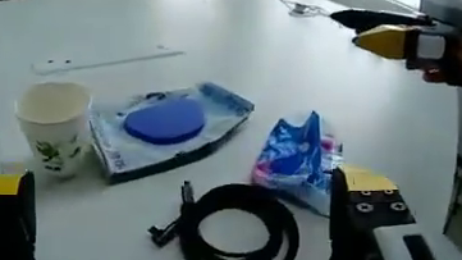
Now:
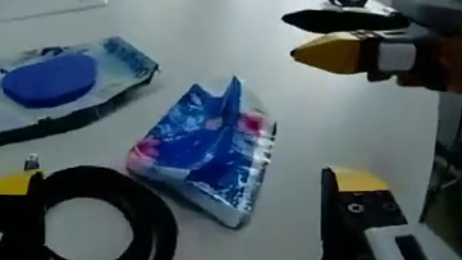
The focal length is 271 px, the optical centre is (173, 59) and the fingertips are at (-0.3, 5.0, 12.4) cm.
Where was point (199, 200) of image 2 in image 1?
[311, 201]
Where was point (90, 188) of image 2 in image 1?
[232, 202]
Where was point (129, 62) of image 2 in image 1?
[226, 103]
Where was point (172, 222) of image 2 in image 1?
[293, 220]
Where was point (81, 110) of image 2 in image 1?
[205, 145]
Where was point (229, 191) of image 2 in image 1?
[325, 192]
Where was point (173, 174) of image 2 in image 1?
[289, 185]
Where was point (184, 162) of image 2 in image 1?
[295, 176]
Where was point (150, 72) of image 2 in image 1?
[248, 111]
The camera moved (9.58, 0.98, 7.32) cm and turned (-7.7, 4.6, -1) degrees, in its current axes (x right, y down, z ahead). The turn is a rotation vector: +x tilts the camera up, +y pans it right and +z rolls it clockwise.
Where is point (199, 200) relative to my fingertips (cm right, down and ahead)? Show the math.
Same point in image 1: (311, 201)
Lens distortion: too large to triangulate
Depth by eye ≈ 17.7 cm
Right of the camera ≈ 1.8 cm
Down from the camera ≈ 10.2 cm
From the fingertips = (right, down, depth) - fingertips = (1.8, 10.2, 17.7) - (-0.3, 5.0, 12.4) = (2.1, 5.2, 5.3) cm
If I closed now, would that point be between the fingertips? no
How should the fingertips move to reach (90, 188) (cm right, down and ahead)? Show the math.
Same point in image 1: (232, 202)
Lens distortion: too large to triangulate
Depth by eye ≈ 17.8 cm
Right of the camera ≈ -6.2 cm
Down from the camera ≈ 9.6 cm
From the fingertips = (right, down, depth) - fingertips = (-6.2, 9.6, 17.8) - (-0.3, 5.0, 12.4) = (-5.9, 4.6, 5.4) cm
If I closed now, would that point be between the fingertips? no
